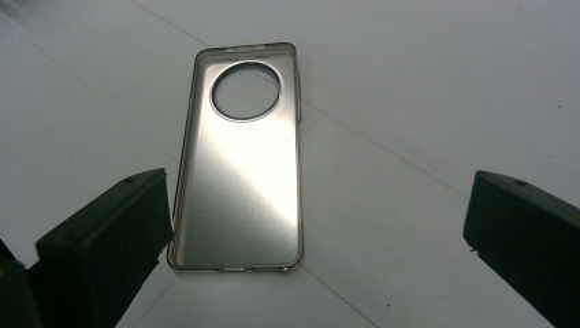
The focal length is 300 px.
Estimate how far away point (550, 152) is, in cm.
18.7
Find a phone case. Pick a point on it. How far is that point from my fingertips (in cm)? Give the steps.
Where the fingertips would meet: at (313, 181), depth: about 11.2 cm
Phone case: at (244, 164), depth: about 20.3 cm
Forward = object depth - fingertip depth = 20.3 - 11.2 = 9.1 cm
Right of the fingertips: about -4.0 cm
Down from the fingertips: about -0.6 cm
Total distance = sqrt(forward^2 + right^2 + down^2) = sqrt(9.1^2 + (-4.0)^2 + (-0.6)^2) = 10.0 cm
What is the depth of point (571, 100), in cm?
20.2
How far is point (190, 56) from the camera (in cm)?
25.2
